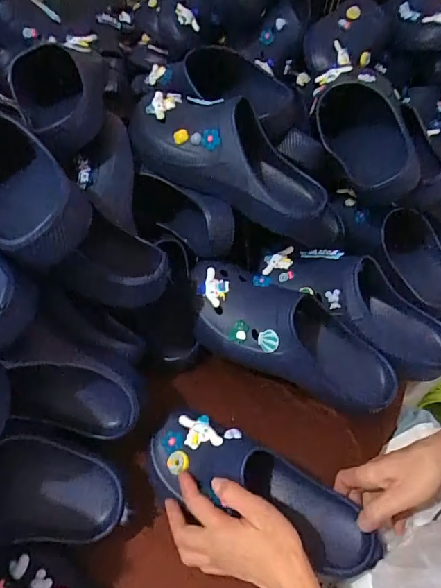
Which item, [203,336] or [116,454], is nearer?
[116,454]

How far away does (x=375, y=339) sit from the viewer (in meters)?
0.580

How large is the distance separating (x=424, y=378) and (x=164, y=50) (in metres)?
0.828

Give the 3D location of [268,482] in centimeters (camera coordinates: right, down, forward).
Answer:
(5.6, 21.9, 49.0)

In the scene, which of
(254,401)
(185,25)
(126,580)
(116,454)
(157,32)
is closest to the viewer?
(126,580)

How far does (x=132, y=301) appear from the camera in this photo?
46.7 centimetres

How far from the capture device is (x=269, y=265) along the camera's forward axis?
64.4cm

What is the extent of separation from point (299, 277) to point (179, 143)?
0.249 meters

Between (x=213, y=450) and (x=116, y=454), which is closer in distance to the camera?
(x=213, y=450)

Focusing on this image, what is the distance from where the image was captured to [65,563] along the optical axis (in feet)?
1.421

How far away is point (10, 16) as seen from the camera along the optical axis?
2.652ft

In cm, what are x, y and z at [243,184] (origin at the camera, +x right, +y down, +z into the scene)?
(2.9, -14.1, 54.3)

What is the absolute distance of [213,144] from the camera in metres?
0.536

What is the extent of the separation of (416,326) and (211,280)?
301mm

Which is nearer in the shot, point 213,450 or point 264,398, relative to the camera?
point 213,450

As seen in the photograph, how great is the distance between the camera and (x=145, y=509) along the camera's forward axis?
0.490 metres

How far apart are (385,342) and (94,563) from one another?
442mm

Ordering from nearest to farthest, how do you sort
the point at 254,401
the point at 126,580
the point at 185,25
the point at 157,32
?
the point at 126,580, the point at 254,401, the point at 185,25, the point at 157,32

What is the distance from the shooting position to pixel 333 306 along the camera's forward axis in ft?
1.891

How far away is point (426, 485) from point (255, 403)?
0.737 ft

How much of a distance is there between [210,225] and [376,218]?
26.2 cm

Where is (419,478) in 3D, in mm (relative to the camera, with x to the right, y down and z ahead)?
(190, 176, 401)

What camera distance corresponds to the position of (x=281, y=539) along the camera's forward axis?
0.368 m
